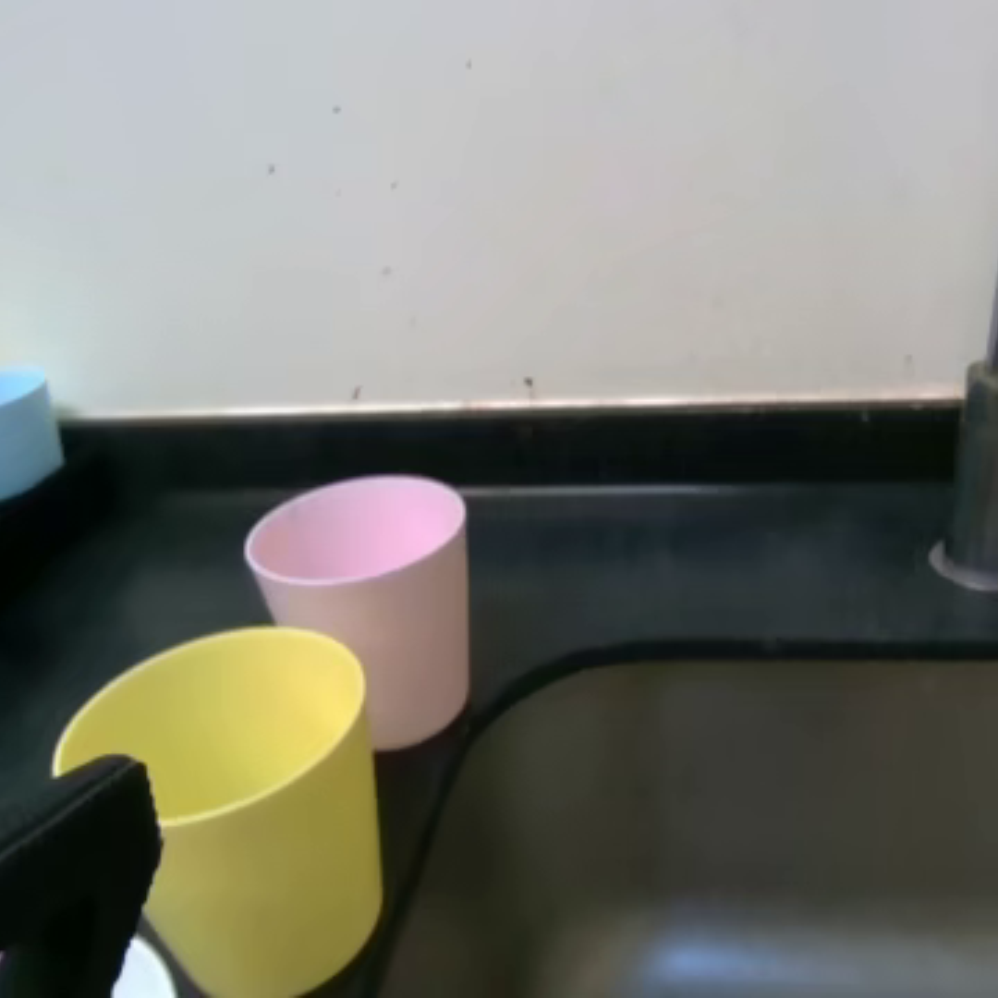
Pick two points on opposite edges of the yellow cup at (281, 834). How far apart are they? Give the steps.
Physical size ≈ 9.9 cm
Edges: (165, 653), (356, 949)
Apparent size = sqrt((356 - 165)^2 + (949 - 653)^2) = 352 px
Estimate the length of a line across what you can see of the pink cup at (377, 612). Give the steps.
Physical size ≈ 6.7 cm
Edges: (270, 612), (467, 612)
Apparent size = 467 - 270 = 197 px
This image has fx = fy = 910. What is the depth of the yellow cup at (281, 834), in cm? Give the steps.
Distance from the camera = focal length * physical size / apparent size = 910 * 9.9 / 352 = 25.6 cm
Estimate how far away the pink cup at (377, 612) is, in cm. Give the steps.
Distance from the camera = focal length * physical size / apparent size = 910 * 6.7 / 197 = 30.9 cm
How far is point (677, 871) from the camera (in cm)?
43.4
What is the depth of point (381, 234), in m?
0.47
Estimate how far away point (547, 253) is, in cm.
47.1
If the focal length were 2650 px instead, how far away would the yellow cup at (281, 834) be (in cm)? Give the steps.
Distance from the camera = focal length * physical size / apparent size = 2650 * 9.9 / 352 = 74.5 cm
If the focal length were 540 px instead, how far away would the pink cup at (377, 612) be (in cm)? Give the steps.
Distance from the camera = focal length * physical size / apparent size = 540 * 6.7 / 197 = 18.4 cm
